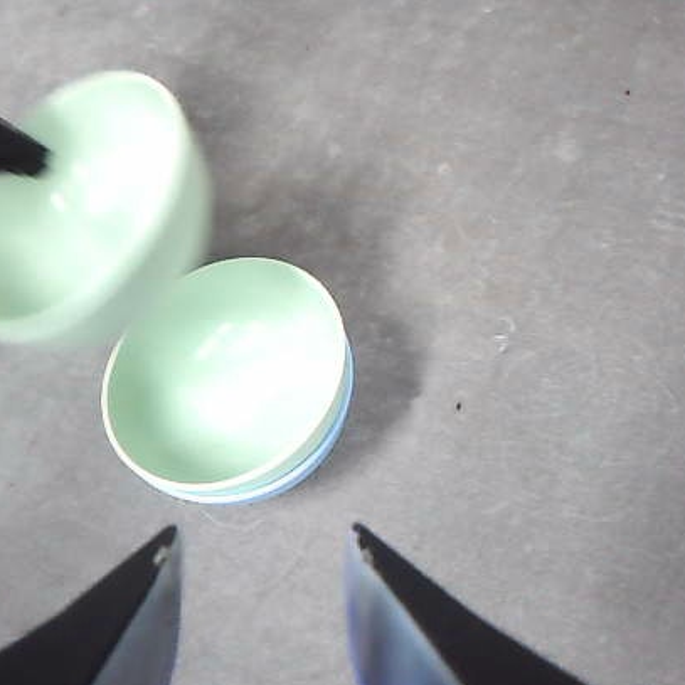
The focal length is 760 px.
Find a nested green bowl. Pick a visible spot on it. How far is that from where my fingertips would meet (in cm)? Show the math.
Where the fingertips would meet: pixel (265, 544), depth ≈ 13.4 cm
Nested green bowl: pixel (221, 376), depth ≈ 43.4 cm
Ahead = object depth - fingertip depth = 43.4 - 13.4 = 30.0 cm
Right of the fingertips ≈ -2.5 cm
Down from the fingertips ≈ -3.9 cm
Total distance = √(ahead² + right² + down²) = √(30.0² + (-2.5)² + (-3.9)²) = 30.4 cm
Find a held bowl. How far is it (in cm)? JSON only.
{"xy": [76, 206], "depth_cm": 46.7}
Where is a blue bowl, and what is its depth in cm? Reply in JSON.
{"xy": [329, 441], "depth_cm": 38.0}
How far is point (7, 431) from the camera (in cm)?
49.0
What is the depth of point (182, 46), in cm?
59.8
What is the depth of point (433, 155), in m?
0.495
